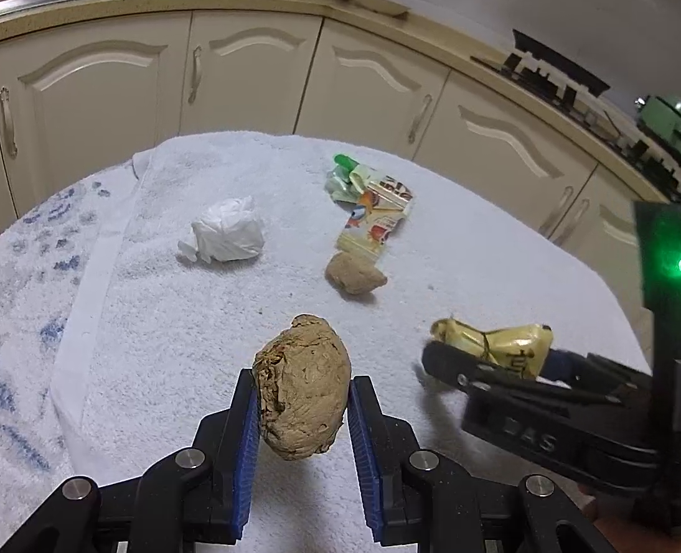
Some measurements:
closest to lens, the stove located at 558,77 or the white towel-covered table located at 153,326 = the white towel-covered table
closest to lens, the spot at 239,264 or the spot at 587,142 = the spot at 239,264
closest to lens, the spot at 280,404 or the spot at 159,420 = the spot at 280,404
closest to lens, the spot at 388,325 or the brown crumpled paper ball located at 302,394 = the brown crumpled paper ball located at 302,394
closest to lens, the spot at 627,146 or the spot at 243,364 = the spot at 243,364
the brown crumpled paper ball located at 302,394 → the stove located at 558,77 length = 104 centimetres
